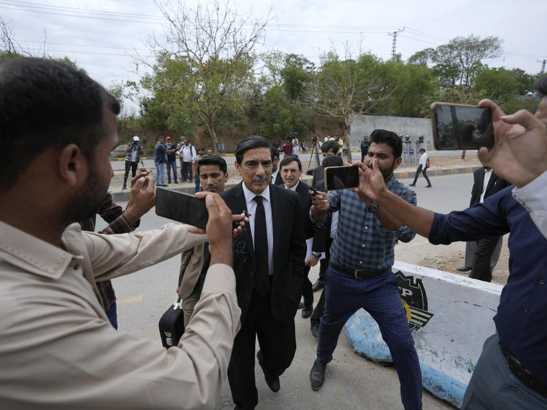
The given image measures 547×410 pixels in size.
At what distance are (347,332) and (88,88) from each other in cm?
279

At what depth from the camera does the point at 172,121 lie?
84.8ft

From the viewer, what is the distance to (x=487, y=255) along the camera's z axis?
3590mm

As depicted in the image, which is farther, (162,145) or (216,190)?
(162,145)

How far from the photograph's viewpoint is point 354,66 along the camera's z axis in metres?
23.6

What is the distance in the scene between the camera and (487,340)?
1.55m

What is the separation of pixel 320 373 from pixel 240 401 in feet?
2.22

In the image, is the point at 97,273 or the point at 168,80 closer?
the point at 97,273

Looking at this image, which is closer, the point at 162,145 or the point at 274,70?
the point at 162,145

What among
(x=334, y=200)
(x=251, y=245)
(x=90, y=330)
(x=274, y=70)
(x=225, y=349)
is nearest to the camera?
(x=90, y=330)

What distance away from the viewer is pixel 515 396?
1239 millimetres

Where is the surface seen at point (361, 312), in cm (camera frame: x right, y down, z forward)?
(77, 94, 285)

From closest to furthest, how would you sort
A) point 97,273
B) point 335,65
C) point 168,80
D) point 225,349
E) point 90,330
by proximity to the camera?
point 90,330 → point 225,349 → point 97,273 → point 168,80 → point 335,65

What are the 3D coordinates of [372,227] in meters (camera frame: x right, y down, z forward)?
(0.70, 0.16, 2.30)

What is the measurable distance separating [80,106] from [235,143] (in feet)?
95.0

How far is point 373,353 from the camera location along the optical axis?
271cm

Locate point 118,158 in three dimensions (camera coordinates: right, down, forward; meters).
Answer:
(-10.39, -3.13, 21.79)

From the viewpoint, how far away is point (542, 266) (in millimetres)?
1208

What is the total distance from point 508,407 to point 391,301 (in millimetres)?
987

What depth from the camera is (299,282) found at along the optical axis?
90.5 inches

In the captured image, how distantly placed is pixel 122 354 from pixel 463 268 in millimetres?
4907

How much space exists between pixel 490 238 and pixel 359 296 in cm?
214

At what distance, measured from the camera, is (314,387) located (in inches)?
96.9
